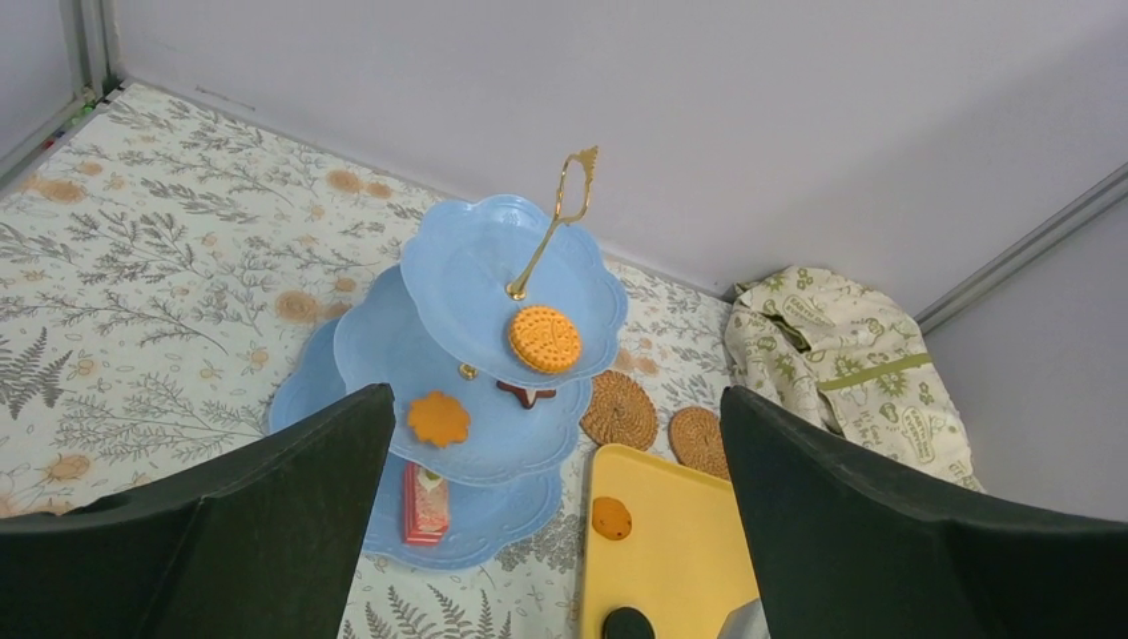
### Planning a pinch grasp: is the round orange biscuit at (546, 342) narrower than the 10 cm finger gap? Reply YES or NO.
YES

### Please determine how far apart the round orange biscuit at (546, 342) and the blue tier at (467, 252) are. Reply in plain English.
Around 8.7 cm, point to point.

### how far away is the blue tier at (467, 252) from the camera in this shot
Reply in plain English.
Maybe 38.7 cm.

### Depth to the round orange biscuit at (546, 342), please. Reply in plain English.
Maybe 35.5 cm.

